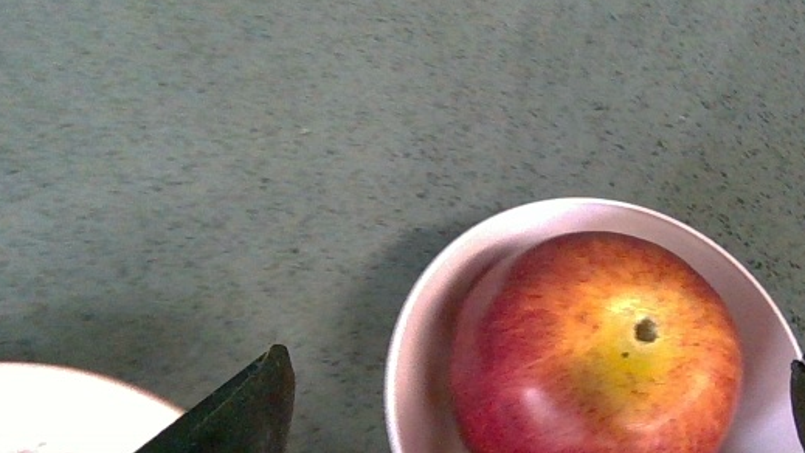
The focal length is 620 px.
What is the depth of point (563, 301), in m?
0.155
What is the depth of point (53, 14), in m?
0.296
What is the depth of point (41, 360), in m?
0.207
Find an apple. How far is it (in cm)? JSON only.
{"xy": [596, 360], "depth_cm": 14.7}
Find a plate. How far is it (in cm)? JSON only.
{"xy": [62, 425], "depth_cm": 18.2}
